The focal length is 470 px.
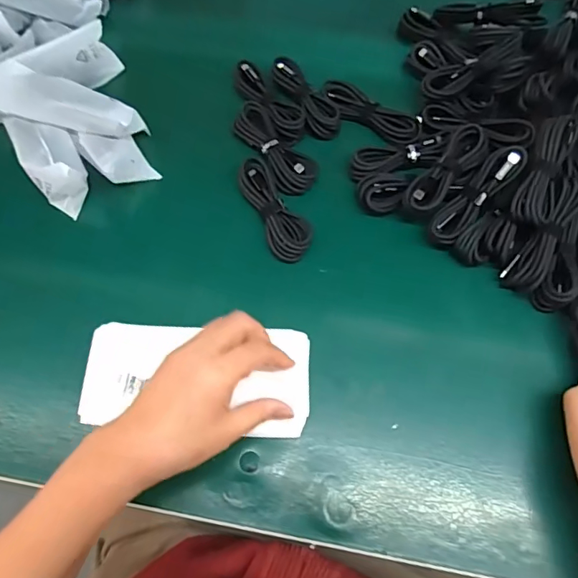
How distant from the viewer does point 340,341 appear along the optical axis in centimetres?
40.7

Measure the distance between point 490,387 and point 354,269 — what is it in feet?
0.497

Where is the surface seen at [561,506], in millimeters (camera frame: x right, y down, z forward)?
(208, 167, 359)

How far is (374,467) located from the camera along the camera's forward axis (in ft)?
1.195

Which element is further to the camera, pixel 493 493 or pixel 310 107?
pixel 310 107

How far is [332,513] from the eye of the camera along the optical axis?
0.353 metres

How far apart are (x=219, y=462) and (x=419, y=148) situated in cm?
34.0

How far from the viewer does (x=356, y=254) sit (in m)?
0.435

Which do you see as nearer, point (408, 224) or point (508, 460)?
point (508, 460)

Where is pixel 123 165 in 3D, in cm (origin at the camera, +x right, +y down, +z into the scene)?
(-15.6, -11.7, 44.3)

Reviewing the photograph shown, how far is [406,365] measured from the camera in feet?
1.295

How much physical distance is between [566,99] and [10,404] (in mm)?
577

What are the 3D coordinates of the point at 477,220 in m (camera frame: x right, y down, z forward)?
(0.171, -0.062, 0.423)

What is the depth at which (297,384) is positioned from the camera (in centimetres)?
37.9

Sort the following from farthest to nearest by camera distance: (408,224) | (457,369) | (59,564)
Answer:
1. (408,224)
2. (457,369)
3. (59,564)

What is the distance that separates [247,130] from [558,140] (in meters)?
0.288

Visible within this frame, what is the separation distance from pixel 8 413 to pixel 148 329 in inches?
5.08

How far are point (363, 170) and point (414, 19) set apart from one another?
0.213 m

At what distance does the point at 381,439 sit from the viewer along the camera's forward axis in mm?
372

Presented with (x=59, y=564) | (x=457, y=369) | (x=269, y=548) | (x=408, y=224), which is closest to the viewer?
(x=59, y=564)

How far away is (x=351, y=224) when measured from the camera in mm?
448

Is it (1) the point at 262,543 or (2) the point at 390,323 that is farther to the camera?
(2) the point at 390,323

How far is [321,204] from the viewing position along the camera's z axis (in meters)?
0.456
